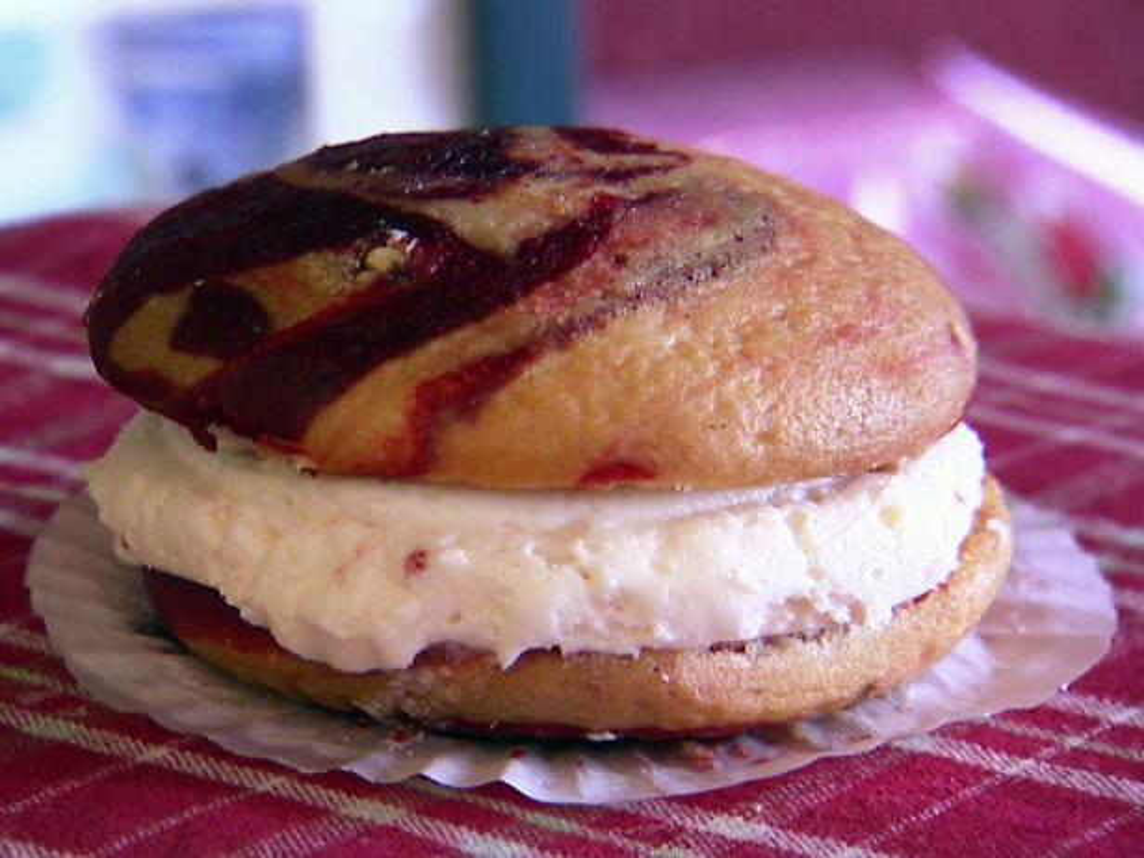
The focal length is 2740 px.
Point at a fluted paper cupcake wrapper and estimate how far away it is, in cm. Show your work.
Location: (296, 734)
Edge pixels: (80, 682), (1076, 675)
Apparent size = √((1076 - 80)² + (682 - 675)²) = 996 px
Actual size ≈ 8.9 cm
Depth = focal length · actual size / apparent size = 2740 · 8.9 / 996 = 24.5 cm
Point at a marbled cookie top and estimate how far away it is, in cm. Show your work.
Location: (533, 314)
Edge pixels: (95, 299), (972, 344)
Apparent size = √((972 - 95)² + (344 - 299)²) = 878 px
Actual size ≈ 7.5 cm
Depth = focal length · actual size / apparent size = 2740 · 7.5 / 878 = 23.4 cm
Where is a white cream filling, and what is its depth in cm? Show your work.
Location: (533, 548)
Edge pixels: (117, 541), (957, 563)
Apparent size = √((957 - 117)² + (563 - 541)²) = 840 px
Actual size ≈ 7.1 cm
Depth = focal length · actual size / apparent size = 2740 · 7.1 / 840 = 23.2 cm
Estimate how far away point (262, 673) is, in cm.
23.9
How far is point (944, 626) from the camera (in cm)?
24.6
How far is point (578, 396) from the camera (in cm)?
22.6
